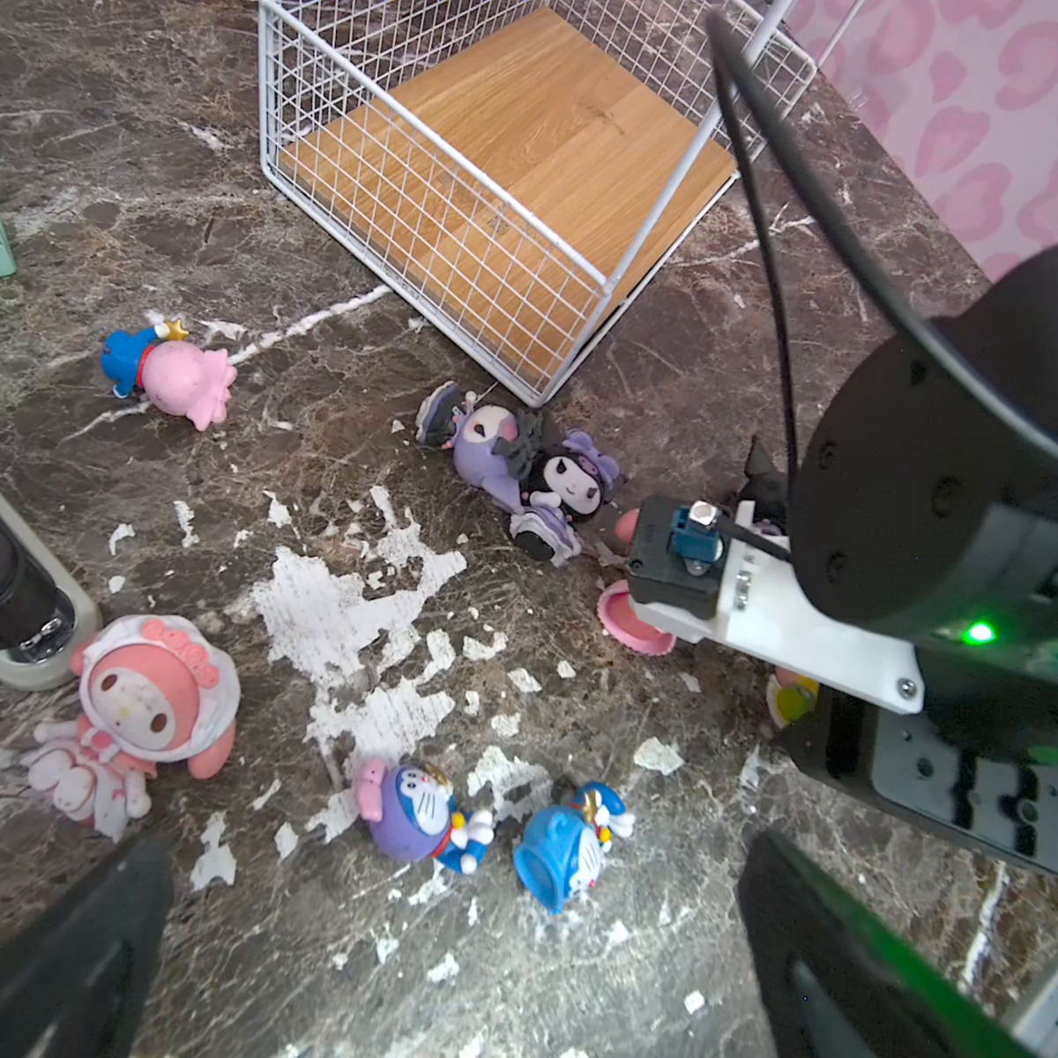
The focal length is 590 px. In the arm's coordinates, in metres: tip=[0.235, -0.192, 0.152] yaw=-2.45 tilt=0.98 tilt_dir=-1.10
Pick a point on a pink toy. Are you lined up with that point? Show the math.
Pink toy: at (158, 685)
Spot straight below the gripper: (336, 856)
Gap right in the image ≈ -0.064 m
Gap up in the image ≈ 0.045 m
Image right, in the arm's axes = (cos(yaw), sin(yaw)) = (cos(-2.45), sin(-2.45)) = (-0.770, -0.638)
Image up, in the arm's axes = (-sin(yaw), cos(yaw)) = (0.638, -0.770)
Move = gap right * image right + gap up * image up = -0.064 * (-0.770, -0.638) + 0.045 * (0.638, -0.770) = (0.078, 0.006) m
Target = tip + move = (0.235, -0.192) + (0.078, 0.006) = (0.313, -0.186) m
Distance to move = sqrt(0.078^2 + 0.006^2) = 0.078 m
Lined up (within 0.02 m)? 0.078 >= 0.02, so no
